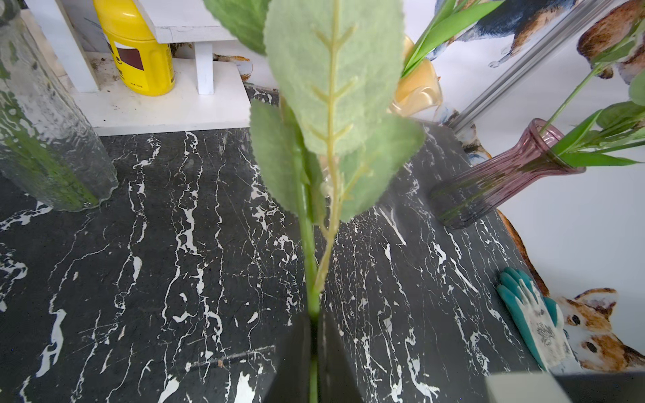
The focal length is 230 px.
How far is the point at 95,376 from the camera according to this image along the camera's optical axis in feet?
0.709

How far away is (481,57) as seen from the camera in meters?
0.541

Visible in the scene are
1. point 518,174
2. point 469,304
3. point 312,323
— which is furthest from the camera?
point 469,304

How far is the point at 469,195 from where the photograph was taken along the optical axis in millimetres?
434

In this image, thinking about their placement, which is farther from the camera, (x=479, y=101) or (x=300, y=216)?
(x=479, y=101)

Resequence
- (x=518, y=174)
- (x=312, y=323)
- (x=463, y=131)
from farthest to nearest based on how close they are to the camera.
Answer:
1. (x=463, y=131)
2. (x=518, y=174)
3. (x=312, y=323)

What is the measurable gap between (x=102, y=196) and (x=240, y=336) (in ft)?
0.770

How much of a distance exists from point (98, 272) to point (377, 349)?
359 mm

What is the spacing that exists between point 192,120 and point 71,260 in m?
0.228

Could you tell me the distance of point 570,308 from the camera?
0.492 metres

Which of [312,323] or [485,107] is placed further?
[485,107]

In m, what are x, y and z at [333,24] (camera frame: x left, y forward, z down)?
(-0.005, 0.063, -0.045)

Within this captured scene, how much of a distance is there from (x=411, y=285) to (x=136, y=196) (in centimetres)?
43.6

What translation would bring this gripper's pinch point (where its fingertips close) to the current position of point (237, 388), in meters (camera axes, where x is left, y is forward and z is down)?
(0.086, 0.153, 0.147)

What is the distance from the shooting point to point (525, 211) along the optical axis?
1.974 feet

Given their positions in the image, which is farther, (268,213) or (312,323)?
(268,213)

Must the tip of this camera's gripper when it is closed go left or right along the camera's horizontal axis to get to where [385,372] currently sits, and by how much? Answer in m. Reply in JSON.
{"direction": "right", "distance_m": 0.095}

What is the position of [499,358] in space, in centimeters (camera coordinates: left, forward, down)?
(-31.3, 38.2, 25.7)

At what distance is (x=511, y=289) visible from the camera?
438 millimetres

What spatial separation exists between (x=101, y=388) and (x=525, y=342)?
626 mm

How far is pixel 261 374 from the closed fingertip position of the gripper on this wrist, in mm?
226

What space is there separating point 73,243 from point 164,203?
0.096 m

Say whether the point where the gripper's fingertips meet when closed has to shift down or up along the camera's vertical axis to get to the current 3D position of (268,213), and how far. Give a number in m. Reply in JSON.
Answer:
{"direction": "up", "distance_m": 0.026}

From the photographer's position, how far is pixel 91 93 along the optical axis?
317 millimetres

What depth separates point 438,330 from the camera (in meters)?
0.365

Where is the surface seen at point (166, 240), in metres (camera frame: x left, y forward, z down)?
(0.191, 0.288, 0.053)

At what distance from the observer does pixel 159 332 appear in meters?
0.246
